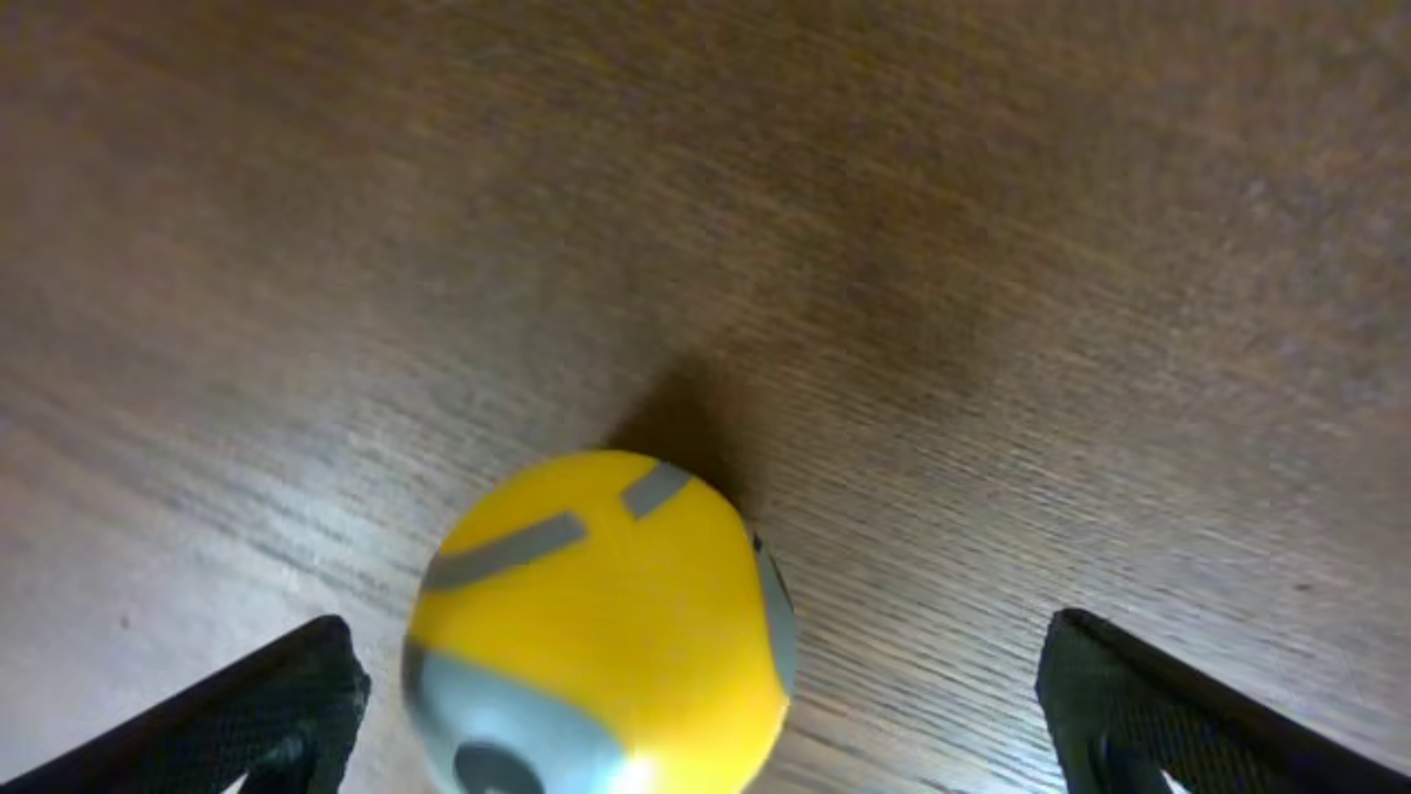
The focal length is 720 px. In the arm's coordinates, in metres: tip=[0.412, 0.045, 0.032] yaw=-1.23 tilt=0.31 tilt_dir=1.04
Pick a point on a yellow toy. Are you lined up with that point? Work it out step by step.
Yellow toy: pixel (600, 658)
Where the gripper would land: (701, 652)
Offset right in the image ≈ -0.010 m
Offset up in the image ≈ 0.004 m
Image right, in the arm's axes = (cos(yaw), sin(yaw)) = (cos(-1.23), sin(-1.23)) = (0.334, -0.942)
Image up, in the arm's axes = (-sin(yaw), cos(yaw)) = (0.942, 0.334)
Move = offset right × image right + offset up × image up = -0.010 × (0.334, -0.942) + 0.004 × (0.942, 0.334) = (0.000, 0.011) m
New position = tip + move = (0.412, 0.045) + (0.000, 0.011) = (0.412, 0.056) m
Length of the move = √(0.000² + 0.011²) = 0.011 m
Lined up (within 0.02 m)? 0.011 < 0.02, so yes
